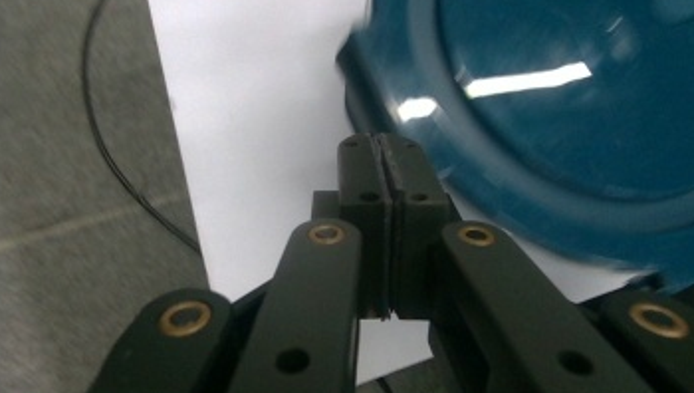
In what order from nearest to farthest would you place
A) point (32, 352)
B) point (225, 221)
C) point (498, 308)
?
point (498, 308)
point (225, 221)
point (32, 352)

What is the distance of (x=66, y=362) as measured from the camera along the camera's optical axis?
0.838 m

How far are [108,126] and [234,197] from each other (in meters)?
0.884

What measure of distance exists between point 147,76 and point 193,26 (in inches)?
33.97

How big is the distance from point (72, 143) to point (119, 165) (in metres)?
0.108

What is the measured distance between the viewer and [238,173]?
170mm

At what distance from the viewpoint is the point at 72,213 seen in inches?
34.06

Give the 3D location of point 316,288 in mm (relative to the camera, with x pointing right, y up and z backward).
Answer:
(-5, -14, -65)

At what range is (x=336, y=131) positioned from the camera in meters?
0.181

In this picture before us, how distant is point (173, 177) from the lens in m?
0.909

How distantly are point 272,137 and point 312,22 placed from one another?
57 millimetres

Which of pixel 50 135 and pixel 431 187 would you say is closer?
pixel 431 187

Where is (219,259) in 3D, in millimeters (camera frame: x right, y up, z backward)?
(-48, -23, -163)

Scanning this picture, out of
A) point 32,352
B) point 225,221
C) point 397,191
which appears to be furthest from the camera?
point 32,352

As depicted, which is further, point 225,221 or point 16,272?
point 16,272

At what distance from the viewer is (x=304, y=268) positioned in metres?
0.070

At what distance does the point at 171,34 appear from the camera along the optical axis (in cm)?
18.0

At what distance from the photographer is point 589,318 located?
0.213 feet

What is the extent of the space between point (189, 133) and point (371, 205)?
0.115 metres

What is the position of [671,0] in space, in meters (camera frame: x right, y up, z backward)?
(0.136, 0.082, -0.177)

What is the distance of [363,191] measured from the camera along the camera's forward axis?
0.289 feet

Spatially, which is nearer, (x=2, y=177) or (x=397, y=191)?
(x=397, y=191)

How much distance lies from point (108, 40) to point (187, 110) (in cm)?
94.8
